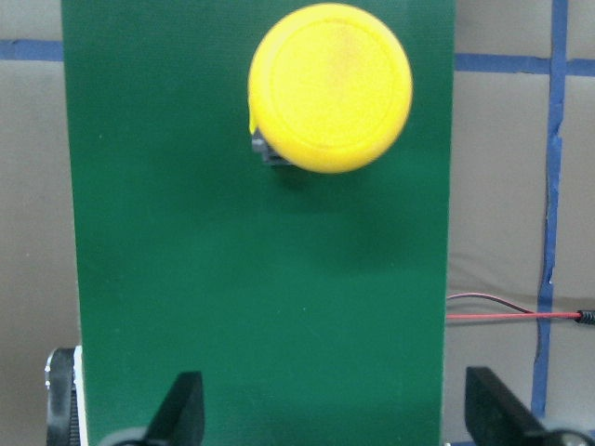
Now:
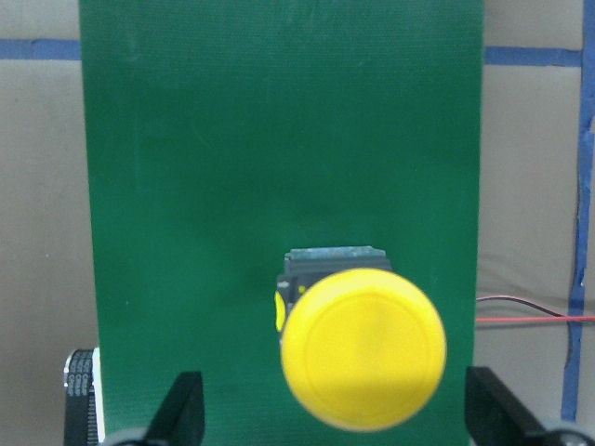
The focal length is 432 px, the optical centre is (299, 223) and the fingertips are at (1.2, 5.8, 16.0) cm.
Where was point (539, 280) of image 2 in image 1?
[509, 278]
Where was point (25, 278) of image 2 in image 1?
[5, 277]
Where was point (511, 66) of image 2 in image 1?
[484, 72]
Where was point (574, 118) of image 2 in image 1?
[543, 122]
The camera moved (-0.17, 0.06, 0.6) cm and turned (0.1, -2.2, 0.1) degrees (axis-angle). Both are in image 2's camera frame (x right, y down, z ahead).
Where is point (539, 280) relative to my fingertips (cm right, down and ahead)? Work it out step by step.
In image 1: (509, 278)
Lens distortion: small
With the camera's turn undone = (509, 278) rotated by (-0.1, 2.2, -0.1) degrees = (530, 279)
Parallax in x = 530 - 539 = -9 px, too small to triangulate
Estimated depth ~ 25.4 cm
Right of the camera = (x - centre x) * depth / focal length = (539 - 299) * 25.4 / 432 = 14.1 cm
Down from the camera = (y - centre y) * depth / focal length = (280 - 223) * 25.4 / 432 = 3.4 cm
Offset = (right, down, depth) - fingertips = (14.1, 3.4, 25.4) - (1.2, 5.8, 16.0) = (12.9, -2.4, 9.4) cm
Between the fingers? no
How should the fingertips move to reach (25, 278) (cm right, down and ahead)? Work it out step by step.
In image 1: (5, 277)
Lens distortion: small
With the camera's turn undone = (5, 277) rotated by (-0.1, 2.2, -0.1) degrees = (29, 277)
Parallax in x = 29 - 25 = 4 px, too small to triangulate
Estimated depth ~ 23.2 cm
Right of the camera = (x - centre x) * depth / focal length = (25 - 299) * 23.2 / 432 = -14.7 cm
Down from the camera = (y - centre y) * depth / focal length = (278 - 223) * 23.2 / 432 = 3.0 cm
Offset = (right, down, depth) - fingertips = (-14.7, 3.0, 23.2) - (1.2, 5.8, 16.0) = (-15.9, -2.8, 7.2) cm
Between the fingers? no
